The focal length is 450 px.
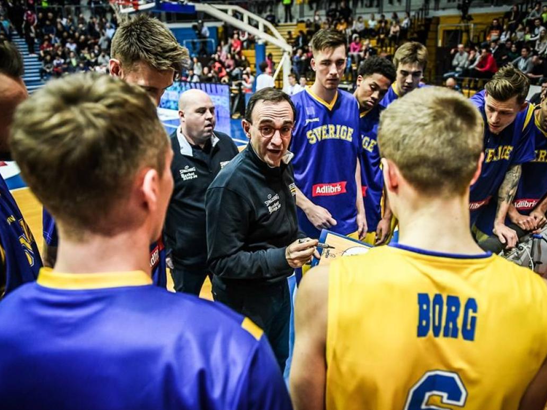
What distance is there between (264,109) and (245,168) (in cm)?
41

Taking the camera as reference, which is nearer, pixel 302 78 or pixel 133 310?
pixel 133 310

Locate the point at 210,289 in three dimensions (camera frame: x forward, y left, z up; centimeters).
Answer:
(498, 70, -93)

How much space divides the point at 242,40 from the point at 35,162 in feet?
73.6

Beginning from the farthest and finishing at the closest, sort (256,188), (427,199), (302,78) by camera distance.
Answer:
(302,78) > (256,188) > (427,199)

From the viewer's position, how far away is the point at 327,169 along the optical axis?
3693mm

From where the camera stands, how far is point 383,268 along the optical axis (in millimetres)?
1209

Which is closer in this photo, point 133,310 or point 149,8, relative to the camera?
point 133,310

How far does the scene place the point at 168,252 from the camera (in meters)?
3.52

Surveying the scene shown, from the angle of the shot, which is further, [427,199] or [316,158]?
[316,158]

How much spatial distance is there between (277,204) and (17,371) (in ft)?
5.75

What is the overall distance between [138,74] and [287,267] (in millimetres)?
1291

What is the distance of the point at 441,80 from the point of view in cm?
1490

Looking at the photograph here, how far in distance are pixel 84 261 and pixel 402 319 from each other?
81 centimetres

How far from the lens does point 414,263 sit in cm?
120

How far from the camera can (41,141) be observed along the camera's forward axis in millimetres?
938

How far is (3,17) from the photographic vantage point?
22043 mm

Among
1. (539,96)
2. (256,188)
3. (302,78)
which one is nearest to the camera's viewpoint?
(256,188)

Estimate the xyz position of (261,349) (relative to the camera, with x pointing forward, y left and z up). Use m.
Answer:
(1.00, 0.03, -0.32)

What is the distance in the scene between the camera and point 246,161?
2.52 meters

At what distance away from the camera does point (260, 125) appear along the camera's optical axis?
2.62m

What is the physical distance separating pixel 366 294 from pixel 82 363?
27.4 inches

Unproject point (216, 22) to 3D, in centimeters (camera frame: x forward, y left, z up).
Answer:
(2544, 321, 1032)
